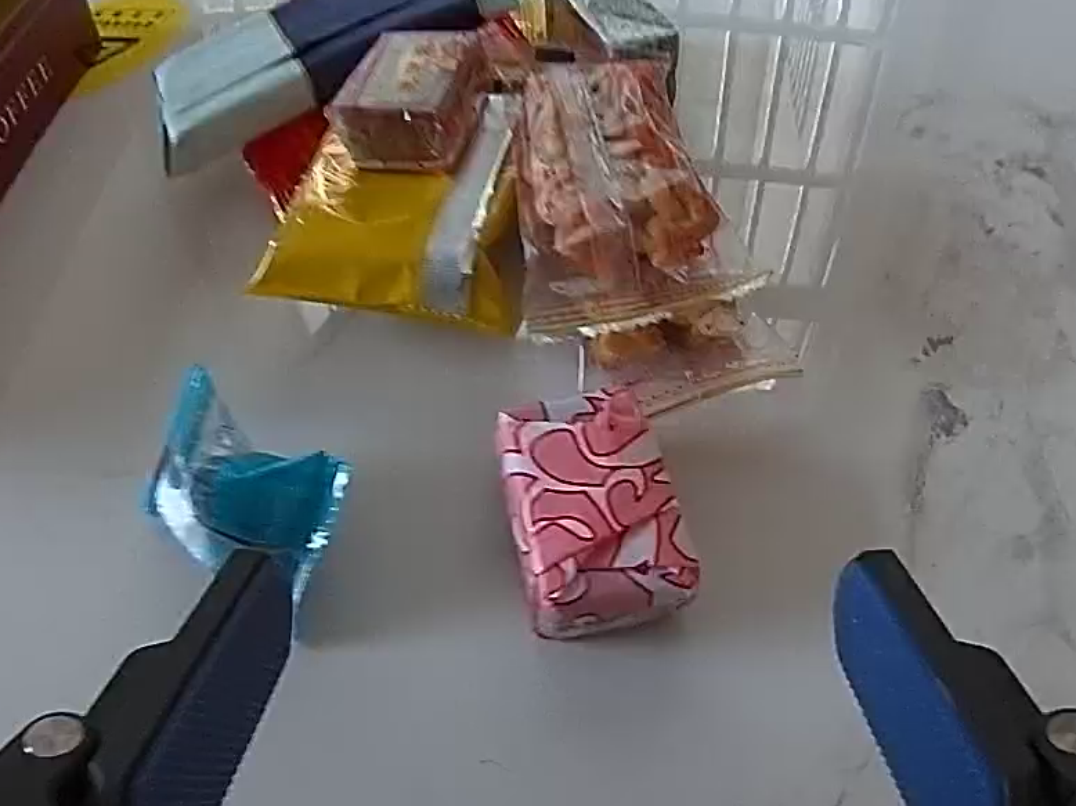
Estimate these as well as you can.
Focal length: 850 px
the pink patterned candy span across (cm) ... 3.4
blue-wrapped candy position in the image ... x=239, y=488
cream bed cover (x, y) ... not in the image
